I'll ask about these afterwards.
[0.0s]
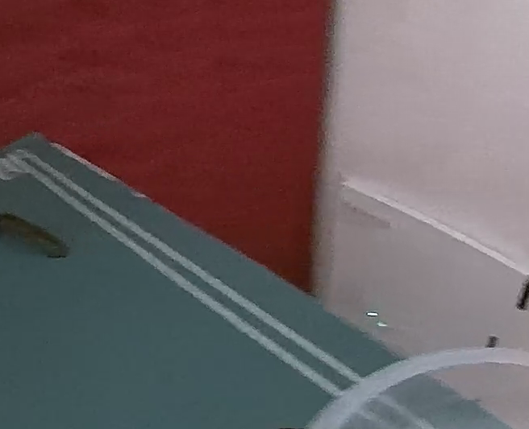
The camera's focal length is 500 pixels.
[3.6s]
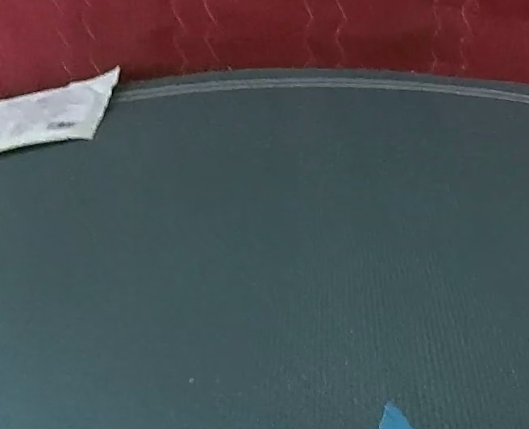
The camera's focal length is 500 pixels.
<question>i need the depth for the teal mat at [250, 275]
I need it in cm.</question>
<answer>18.8</answer>
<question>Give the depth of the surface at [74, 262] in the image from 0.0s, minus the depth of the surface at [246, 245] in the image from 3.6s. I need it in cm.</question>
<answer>12.8</answer>
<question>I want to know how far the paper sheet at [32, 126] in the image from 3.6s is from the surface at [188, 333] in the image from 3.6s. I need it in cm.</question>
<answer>24.0</answer>
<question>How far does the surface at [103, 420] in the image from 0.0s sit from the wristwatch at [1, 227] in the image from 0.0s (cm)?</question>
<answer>22.0</answer>
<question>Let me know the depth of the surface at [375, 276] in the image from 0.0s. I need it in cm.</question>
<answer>95.6</answer>
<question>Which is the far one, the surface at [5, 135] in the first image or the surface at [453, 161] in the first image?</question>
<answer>surface at [453, 161] in the first image</answer>
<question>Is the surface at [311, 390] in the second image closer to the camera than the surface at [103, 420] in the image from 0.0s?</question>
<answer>yes</answer>
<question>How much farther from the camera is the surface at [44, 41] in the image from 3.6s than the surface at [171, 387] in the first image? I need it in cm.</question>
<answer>13.8</answer>
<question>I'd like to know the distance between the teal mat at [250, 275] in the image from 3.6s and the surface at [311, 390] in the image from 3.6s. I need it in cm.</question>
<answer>5.8</answer>
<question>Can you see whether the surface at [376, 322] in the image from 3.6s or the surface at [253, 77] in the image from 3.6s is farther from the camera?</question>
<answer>surface at [253, 77] in the image from 3.6s</answer>
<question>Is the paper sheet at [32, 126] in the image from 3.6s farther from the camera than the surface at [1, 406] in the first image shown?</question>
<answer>yes</answer>
